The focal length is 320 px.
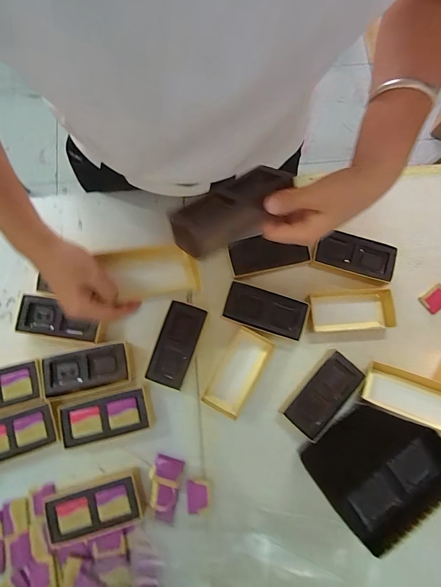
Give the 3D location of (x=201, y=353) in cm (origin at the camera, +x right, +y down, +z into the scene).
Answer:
(-2.7, 8.8, 46.8)

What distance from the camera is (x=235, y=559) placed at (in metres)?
0.404

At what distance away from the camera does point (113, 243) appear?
501 mm

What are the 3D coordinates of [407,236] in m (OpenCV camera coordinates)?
(0.296, -0.090, 0.508)

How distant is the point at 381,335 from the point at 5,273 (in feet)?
1.870

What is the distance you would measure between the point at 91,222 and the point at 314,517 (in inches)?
20.41

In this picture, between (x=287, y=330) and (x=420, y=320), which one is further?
(x=420, y=320)

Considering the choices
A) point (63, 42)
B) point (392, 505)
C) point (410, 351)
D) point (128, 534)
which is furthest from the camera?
point (410, 351)

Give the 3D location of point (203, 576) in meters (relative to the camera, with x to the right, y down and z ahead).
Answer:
(-0.021, 0.355, 0.402)

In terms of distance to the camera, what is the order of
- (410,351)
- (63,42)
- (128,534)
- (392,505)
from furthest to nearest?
(410,351) → (128,534) → (392,505) → (63,42)

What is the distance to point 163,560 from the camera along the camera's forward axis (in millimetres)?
403

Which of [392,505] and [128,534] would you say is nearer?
[392,505]

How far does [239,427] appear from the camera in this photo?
44.3cm

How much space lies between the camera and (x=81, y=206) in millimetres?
505

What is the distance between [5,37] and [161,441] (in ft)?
1.421

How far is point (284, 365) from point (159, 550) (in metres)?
0.283

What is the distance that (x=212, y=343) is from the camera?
0.470m

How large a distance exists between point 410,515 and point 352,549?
152 mm

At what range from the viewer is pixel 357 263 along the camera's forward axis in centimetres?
46.1

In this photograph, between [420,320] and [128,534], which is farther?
[420,320]

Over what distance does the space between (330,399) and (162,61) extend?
405 mm

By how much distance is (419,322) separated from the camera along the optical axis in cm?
47.8

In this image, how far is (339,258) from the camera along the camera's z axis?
46.2 cm
